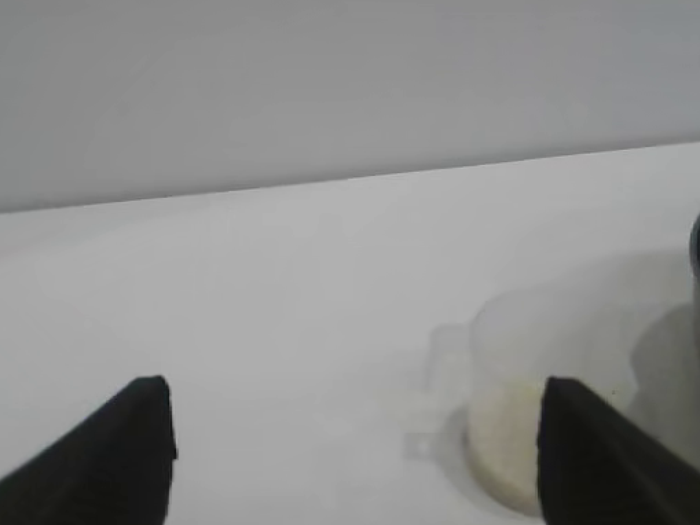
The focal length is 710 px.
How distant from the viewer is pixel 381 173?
563mm

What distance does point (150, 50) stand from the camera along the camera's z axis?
1.518ft

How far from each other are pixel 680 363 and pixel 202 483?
25.3 cm

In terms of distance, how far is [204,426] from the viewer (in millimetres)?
344

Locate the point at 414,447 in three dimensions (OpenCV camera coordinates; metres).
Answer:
(0.030, 0.087, 0.332)

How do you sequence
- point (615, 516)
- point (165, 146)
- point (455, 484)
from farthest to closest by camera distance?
point (165, 146) > point (455, 484) > point (615, 516)

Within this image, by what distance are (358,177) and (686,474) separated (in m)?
0.478

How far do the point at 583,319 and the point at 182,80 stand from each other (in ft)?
0.987

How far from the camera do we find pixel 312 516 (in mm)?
302

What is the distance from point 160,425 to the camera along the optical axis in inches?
4.50

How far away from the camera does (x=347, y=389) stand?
1.192 ft

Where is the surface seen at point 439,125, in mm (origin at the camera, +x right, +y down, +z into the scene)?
(69, -105, 547)

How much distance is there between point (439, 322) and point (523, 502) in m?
0.129

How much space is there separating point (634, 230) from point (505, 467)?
0.250m

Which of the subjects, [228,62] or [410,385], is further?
[228,62]

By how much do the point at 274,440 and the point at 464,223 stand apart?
0.226m

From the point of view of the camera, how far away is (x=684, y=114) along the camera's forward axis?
59.1 centimetres

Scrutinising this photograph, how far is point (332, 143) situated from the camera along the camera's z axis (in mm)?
537

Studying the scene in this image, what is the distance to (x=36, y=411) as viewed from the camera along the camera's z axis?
13.90 inches

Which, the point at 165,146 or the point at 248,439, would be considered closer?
the point at 248,439

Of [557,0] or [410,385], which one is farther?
[557,0]

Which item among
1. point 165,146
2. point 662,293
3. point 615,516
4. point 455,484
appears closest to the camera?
point 615,516

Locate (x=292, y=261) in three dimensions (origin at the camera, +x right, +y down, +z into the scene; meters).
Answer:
(-0.037, 0.000, 0.458)
